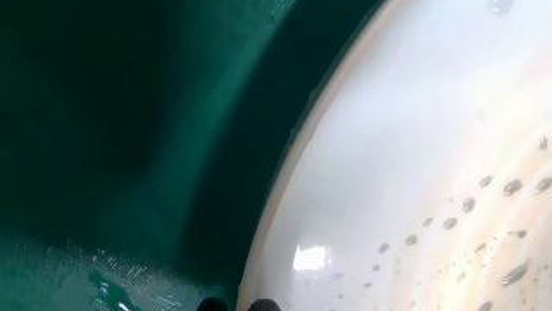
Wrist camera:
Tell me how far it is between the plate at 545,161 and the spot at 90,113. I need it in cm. About 8.5 centimeters.
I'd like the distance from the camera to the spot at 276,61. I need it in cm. About 9.4 centimeters.
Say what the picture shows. It shows part of a glossy white object with a curved edge and grey spots, next to a dark green surface.
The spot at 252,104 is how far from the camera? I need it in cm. About 9.6 centimeters.
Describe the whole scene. A shiny white object with a curved rim and scattered grey spots fills the right side. Dark green surfaces with some scuff-like light marks fill the left. Two dark rounded tips show at the bottom edge.
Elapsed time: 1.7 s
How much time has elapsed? The elapsed time is 1.7 s.
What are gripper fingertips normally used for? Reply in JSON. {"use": "grasping and holding objects"}
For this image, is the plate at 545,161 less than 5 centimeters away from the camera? No.
